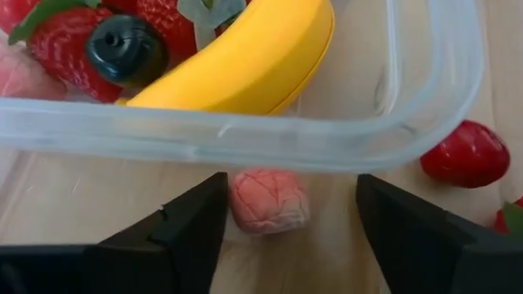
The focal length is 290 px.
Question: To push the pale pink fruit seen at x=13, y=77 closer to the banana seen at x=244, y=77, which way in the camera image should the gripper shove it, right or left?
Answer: Right.

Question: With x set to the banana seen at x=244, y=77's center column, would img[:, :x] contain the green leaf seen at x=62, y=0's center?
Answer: Yes.

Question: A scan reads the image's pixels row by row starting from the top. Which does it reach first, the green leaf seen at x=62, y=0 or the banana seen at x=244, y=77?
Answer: The green leaf.

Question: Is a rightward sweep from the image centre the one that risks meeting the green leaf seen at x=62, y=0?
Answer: No.

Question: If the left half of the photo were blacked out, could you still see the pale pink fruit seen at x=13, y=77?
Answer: No.

